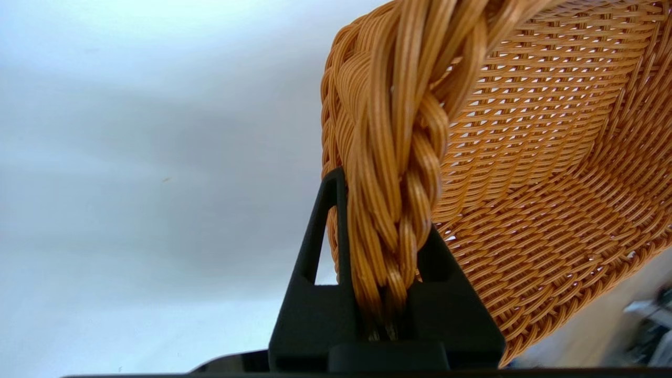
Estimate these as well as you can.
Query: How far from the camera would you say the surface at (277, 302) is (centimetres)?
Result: 31.1
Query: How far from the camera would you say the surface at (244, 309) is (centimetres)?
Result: 29.5
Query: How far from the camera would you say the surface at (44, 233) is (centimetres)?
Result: 20.4
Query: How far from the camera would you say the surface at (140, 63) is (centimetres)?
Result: 20.1
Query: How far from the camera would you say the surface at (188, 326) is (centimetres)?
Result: 27.3
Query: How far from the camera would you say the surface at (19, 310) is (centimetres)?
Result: 21.0
